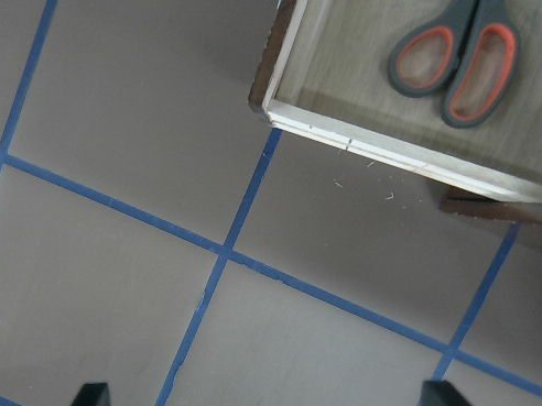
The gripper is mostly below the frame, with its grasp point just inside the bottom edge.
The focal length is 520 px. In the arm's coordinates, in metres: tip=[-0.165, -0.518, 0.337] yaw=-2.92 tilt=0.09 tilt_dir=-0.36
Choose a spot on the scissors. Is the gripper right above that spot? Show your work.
Scissors: pixel (469, 43)
Where the gripper would land: (274, 248)
Error right in the image ≈ 0.122 m
Error up in the image ≈ 0.146 m
Image right, in the arm's axes = (cos(yaw), sin(yaw)) = (cos(-2.92), sin(-2.92)) = (-0.976, -0.220)
Image up, in the arm's axes = (-sin(yaw), cos(yaw)) = (0.220, -0.976)
Move = error right × image right + error up × image up = 0.122 × (-0.976, -0.220) + 0.146 × (0.220, -0.976) = (-0.087, -0.169) m
New position = tip + move = (-0.165, -0.518) + (-0.087, -0.169) = (-0.252, -0.687) m
Distance to move = √((-0.087)² + (-0.169)²) = 0.190 m
Lined up (within 0.02 m)? 0.190 ≥ 0.02, so no
